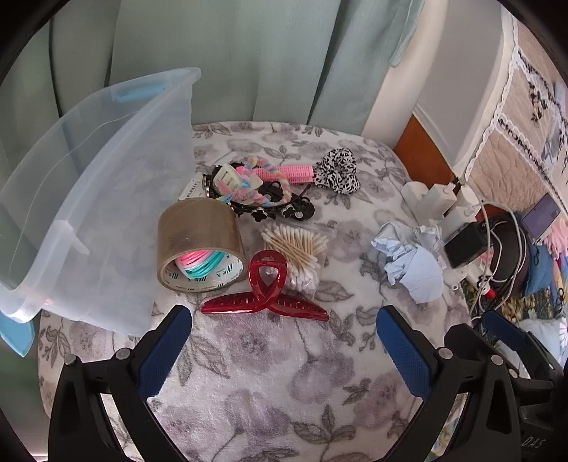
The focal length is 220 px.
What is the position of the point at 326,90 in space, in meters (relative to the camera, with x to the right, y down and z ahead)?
(0.080, -0.284, 0.326)

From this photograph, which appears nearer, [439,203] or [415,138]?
[439,203]

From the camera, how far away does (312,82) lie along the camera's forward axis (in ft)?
1.004

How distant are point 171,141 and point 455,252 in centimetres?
38.6

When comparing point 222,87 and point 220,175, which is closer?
point 220,175

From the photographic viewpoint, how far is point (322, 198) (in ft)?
1.018

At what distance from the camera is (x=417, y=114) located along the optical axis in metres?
0.325

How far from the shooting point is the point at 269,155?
1.155 feet

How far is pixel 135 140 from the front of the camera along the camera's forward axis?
110 mm

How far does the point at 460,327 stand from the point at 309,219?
0.227 m

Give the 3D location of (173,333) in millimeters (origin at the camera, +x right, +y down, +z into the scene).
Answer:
(-49, 40, 84)

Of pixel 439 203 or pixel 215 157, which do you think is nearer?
pixel 439 203

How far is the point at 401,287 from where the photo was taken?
0.248m

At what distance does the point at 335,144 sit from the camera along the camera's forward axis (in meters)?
0.400

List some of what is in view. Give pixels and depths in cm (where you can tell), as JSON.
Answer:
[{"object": "floral blanket", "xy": [269, 373], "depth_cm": 18.4}, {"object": "clear plastic container", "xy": [106, 199]}, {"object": "spotted scrunchie", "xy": [337, 170], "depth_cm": 31.3}]

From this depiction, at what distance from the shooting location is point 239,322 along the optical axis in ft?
0.685

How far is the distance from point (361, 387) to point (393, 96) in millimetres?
525

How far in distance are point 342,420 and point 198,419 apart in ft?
0.467
